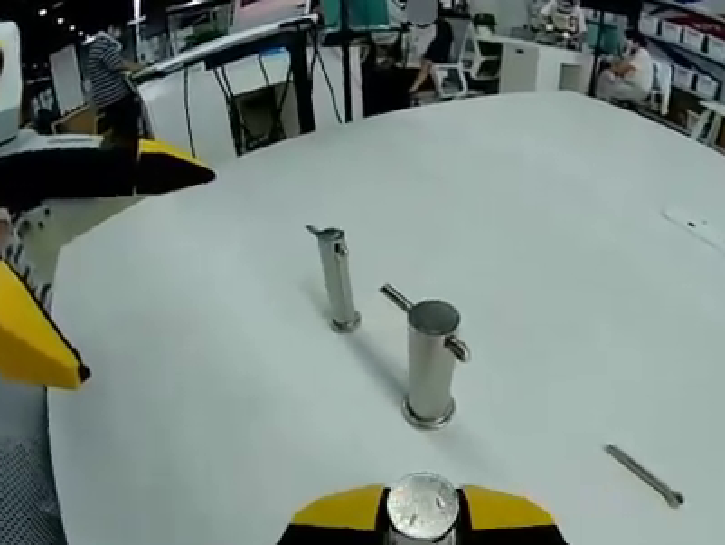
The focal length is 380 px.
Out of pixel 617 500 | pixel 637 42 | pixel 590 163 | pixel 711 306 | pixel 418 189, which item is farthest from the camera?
pixel 637 42

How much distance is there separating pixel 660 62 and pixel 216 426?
196.89 inches

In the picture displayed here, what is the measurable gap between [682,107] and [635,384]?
5164 millimetres

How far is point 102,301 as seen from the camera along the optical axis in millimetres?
275

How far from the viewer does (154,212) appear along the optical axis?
0.393 meters

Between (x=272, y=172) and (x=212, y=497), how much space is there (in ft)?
1.187

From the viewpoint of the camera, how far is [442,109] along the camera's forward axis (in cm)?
61.5

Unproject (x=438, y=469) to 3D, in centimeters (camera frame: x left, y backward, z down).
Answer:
(-3.3, -15.1, 8.7)

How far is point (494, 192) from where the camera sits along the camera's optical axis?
35.3cm

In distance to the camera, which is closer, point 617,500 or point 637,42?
point 617,500

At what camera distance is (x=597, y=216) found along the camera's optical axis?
1.036 feet

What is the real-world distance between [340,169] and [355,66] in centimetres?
177.2

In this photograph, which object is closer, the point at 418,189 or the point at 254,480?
the point at 254,480

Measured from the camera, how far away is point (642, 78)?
274.4cm

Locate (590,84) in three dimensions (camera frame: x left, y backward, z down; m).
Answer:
(-2.201, -3.036, -1.993)

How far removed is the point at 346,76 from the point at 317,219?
158.1cm

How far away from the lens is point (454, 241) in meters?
0.290

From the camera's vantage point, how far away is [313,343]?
219mm

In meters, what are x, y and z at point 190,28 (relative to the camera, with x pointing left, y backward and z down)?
(2.112, -3.587, -2.985)

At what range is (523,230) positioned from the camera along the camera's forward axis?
0.297 metres

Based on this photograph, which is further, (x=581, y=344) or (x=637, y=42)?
(x=637, y=42)

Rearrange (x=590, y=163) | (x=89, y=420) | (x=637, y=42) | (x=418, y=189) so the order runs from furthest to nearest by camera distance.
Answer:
(x=637, y=42) > (x=590, y=163) > (x=418, y=189) > (x=89, y=420)

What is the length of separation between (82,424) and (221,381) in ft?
0.344
